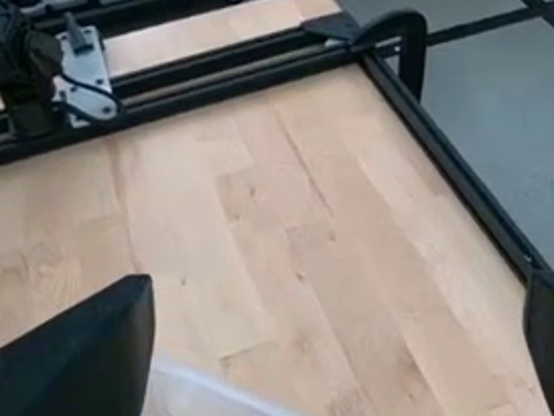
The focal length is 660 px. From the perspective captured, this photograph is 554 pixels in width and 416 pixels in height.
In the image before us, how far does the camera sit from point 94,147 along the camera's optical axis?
0.707 metres

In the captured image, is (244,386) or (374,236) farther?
(374,236)

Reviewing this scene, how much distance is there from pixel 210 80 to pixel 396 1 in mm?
1804

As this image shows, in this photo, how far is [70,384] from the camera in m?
0.074

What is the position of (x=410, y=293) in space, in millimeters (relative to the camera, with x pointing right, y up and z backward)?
(110, -70, -547)

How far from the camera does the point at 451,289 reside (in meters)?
0.546

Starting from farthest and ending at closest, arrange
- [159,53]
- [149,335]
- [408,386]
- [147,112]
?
[159,53] > [147,112] > [408,386] > [149,335]

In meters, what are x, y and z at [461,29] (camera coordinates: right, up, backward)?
(0.625, 0.605, -2.211)

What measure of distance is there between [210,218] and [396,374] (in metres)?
0.227

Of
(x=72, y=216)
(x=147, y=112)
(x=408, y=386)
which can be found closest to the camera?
(x=408, y=386)

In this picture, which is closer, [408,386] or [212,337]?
[408,386]

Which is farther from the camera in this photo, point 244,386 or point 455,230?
point 455,230

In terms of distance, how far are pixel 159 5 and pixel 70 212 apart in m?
1.846

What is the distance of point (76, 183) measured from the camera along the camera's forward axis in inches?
26.39

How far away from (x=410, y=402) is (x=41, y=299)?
32.4 cm

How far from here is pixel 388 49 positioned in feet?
2.584

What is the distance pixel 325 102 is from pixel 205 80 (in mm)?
140

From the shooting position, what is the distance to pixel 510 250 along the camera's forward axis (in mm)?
554

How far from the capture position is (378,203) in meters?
0.617

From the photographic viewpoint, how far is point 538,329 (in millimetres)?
102

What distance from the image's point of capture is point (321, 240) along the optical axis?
1.946 ft

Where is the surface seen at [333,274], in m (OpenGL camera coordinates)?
(0.048, -0.057, -0.567)

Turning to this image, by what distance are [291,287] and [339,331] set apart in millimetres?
59
